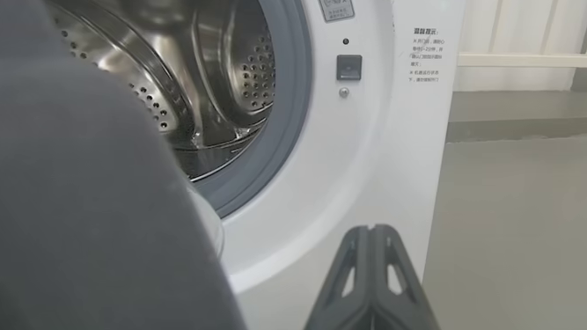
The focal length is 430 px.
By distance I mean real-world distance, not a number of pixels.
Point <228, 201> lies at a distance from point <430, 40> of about 230 mm.
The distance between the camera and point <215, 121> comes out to 715 mm.
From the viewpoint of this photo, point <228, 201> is 421 mm away.
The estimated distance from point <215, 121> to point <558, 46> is 1196 mm.
